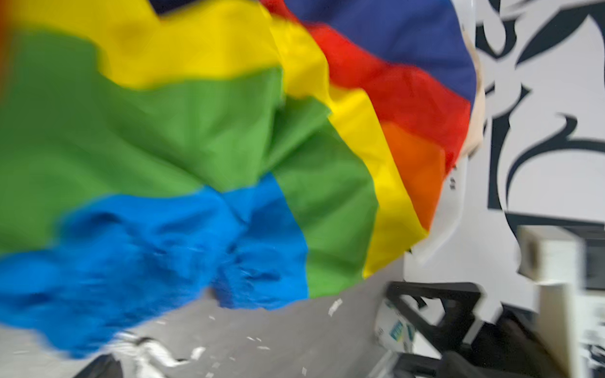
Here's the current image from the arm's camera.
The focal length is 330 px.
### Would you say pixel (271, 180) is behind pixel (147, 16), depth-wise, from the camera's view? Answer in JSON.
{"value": true}

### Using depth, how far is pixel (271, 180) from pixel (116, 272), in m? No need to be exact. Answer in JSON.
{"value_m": 0.12}

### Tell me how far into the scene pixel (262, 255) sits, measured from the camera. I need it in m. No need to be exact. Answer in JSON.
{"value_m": 0.24}

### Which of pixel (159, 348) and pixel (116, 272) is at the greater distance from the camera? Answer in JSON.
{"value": "pixel (159, 348)"}

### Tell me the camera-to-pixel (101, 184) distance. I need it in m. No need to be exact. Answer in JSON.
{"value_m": 0.12}

